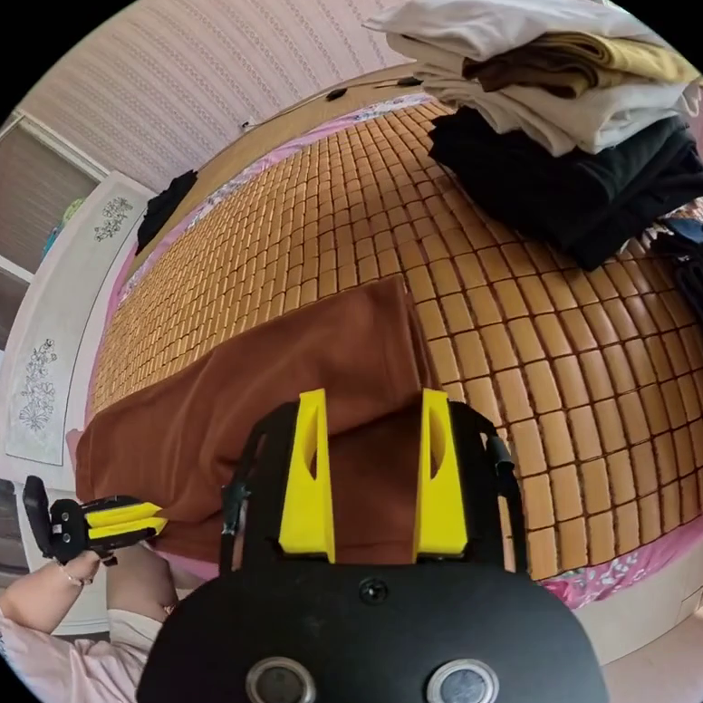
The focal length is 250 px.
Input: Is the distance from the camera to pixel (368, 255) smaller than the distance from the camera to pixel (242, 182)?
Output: Yes
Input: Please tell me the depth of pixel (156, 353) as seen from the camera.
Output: 17.8 inches
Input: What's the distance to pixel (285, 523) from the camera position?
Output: 2.3 inches
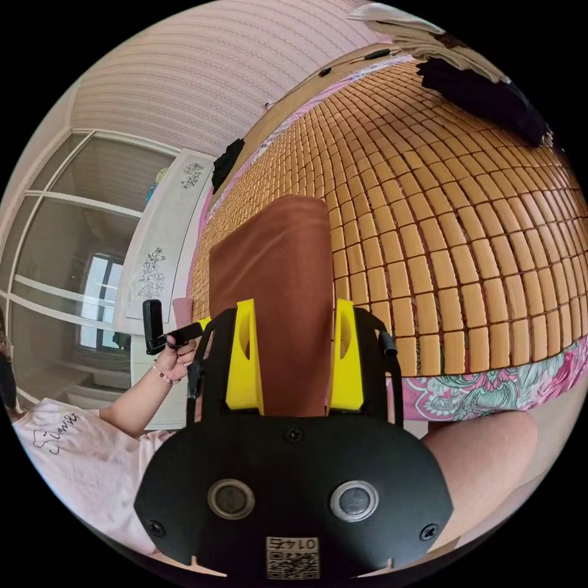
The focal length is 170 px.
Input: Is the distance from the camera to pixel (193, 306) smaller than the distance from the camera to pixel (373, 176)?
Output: No
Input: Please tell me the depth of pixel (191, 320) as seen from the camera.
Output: 34.0 inches
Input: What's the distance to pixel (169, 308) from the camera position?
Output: 41.6 inches
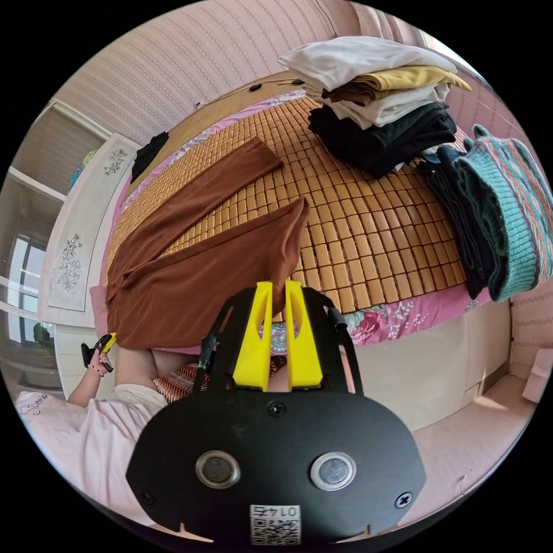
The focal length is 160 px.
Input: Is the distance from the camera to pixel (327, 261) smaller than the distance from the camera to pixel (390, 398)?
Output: Yes
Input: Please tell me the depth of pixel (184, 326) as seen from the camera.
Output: 12.4 inches
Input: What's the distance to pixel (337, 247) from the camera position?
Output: 9.8 inches
